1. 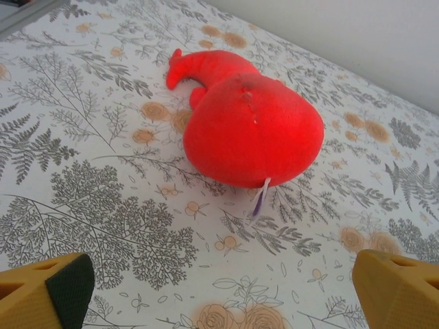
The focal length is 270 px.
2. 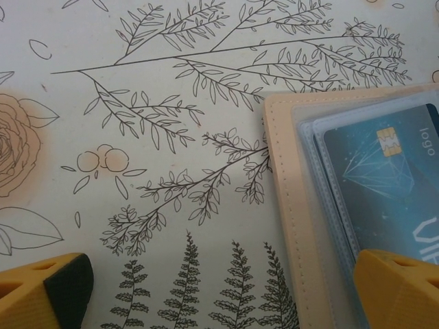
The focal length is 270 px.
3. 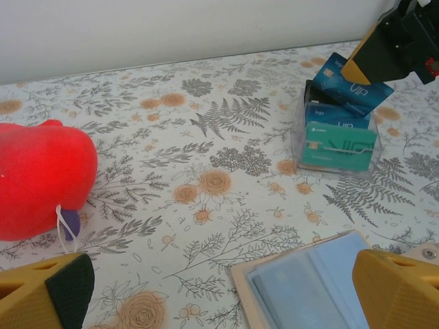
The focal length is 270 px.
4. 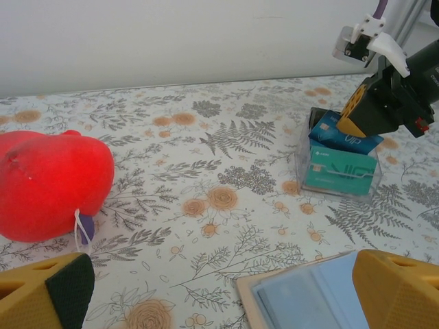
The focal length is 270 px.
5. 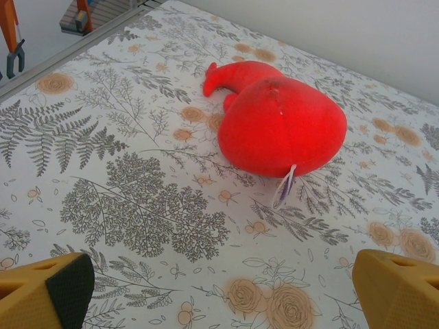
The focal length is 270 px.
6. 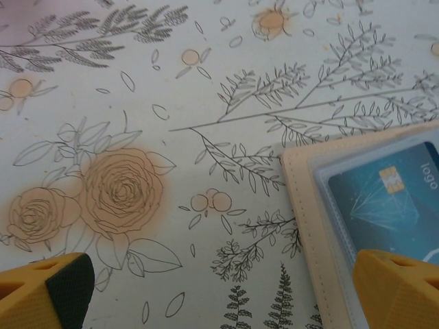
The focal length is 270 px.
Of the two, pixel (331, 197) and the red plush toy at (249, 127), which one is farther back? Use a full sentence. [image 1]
Of pixel (331, 197) and the red plush toy at (249, 127), the camera is farther from pixel (331, 197).
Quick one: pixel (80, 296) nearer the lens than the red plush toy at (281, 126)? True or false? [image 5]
True
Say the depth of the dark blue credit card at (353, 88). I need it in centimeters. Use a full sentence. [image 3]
The distance from the camera to the dark blue credit card at (353, 88) is 33.8 cm.
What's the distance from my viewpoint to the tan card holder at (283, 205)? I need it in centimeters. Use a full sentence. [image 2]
The distance from the camera to the tan card holder at (283, 205) comes out to 10.5 cm.
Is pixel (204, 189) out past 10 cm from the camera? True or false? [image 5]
True
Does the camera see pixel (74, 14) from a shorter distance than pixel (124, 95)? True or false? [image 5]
False
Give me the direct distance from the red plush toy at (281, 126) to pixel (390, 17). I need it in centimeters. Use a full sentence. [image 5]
As the crow flies, the red plush toy at (281, 126) to pixel (390, 17) is 41.4 cm.
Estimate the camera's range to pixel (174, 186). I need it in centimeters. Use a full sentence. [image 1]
The distance between the lens and pixel (174, 186) is 26.5 cm.
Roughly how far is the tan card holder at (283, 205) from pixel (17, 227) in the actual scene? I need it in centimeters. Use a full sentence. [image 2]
A string stretched from the tan card holder at (283, 205) to pixel (17, 227) would measure 9.8 cm.
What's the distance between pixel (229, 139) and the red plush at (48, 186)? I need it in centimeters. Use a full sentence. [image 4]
The estimated distance from the red plush at (48, 186) to pixel (229, 139) is 29.0 cm.
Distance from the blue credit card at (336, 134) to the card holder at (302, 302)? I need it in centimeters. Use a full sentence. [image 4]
The 3D distance between the card holder at (302, 302) and the blue credit card at (336, 134) comes to 22.7 cm.
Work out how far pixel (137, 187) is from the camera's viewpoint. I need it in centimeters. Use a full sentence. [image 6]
The distance between the lens and pixel (137, 187) is 13.0 cm.
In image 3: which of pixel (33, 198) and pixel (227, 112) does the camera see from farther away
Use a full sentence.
Of pixel (33, 198) and pixel (227, 112), the more distant from the viewpoint is pixel (227, 112).
